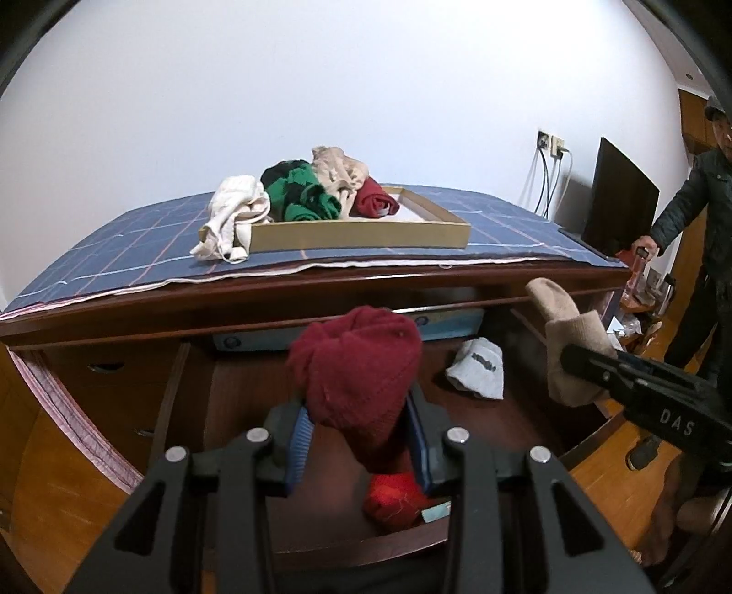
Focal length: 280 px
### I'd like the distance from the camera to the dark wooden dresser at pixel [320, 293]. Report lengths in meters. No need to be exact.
Depth: 0.25 m.

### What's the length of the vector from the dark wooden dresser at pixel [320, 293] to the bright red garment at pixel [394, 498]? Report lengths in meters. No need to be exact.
0.19 m or so.

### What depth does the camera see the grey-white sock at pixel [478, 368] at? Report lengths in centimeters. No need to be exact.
Roughly 33 cm from the viewpoint.

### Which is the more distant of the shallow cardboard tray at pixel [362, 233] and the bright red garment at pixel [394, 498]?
It's the shallow cardboard tray.

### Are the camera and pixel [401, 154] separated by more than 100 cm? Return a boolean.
false

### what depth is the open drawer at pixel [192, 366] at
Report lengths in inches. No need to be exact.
Estimated at 10 in.

